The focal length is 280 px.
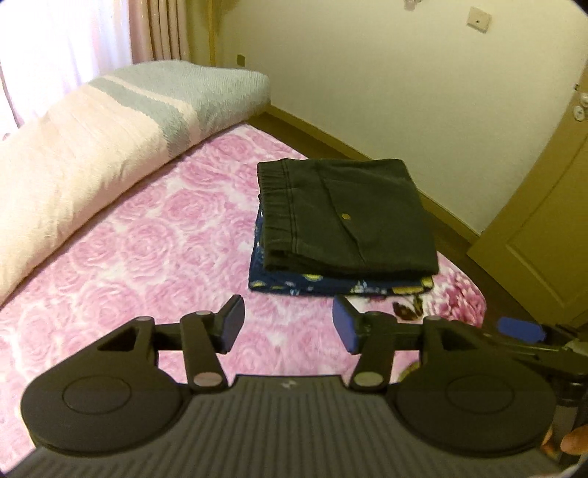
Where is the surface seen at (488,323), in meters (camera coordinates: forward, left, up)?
(0.989, -0.940, -0.424)

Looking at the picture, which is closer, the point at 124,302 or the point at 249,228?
the point at 124,302

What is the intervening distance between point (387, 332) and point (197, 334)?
6.4 centimetres

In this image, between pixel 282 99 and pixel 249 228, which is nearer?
pixel 249 228

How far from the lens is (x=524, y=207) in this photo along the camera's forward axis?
854 mm

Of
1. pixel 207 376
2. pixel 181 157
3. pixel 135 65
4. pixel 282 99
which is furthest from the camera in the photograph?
pixel 282 99

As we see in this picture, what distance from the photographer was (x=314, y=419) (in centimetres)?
4.7

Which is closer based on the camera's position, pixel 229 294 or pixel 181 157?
pixel 229 294

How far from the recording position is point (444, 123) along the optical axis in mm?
1033

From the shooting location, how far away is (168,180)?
0.62 metres

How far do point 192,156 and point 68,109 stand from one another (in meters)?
0.55

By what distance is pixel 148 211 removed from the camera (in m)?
0.55

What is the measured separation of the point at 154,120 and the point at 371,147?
116.5 centimetres

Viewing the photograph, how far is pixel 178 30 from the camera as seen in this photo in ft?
4.40

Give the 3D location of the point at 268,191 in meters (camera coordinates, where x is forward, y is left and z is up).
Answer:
(0.419, 0.032, 0.065)

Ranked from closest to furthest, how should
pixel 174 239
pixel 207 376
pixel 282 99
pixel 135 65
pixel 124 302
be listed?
pixel 207 376 < pixel 124 302 < pixel 174 239 < pixel 135 65 < pixel 282 99

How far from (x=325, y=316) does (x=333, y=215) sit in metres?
0.16

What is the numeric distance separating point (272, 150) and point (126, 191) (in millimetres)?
398

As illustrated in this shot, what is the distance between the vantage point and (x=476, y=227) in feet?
3.89

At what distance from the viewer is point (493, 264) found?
1104mm

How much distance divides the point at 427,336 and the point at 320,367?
344 millimetres

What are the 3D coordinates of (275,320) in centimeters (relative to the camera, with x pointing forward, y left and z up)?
(42.3, 2.2, -14.0)

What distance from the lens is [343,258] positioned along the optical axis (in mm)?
368
